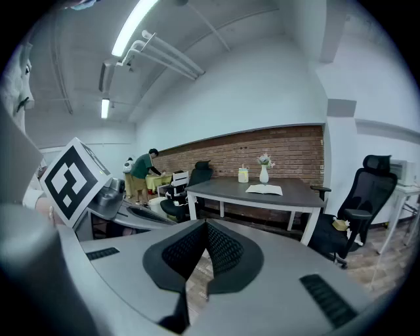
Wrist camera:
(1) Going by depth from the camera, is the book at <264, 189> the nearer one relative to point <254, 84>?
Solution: yes
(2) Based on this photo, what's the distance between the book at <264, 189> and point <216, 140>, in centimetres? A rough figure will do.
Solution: 120
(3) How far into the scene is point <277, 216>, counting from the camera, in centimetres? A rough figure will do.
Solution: 119
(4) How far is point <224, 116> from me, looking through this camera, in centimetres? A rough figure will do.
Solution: 141
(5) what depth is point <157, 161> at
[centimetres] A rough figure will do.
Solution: 305
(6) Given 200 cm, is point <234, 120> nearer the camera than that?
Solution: yes
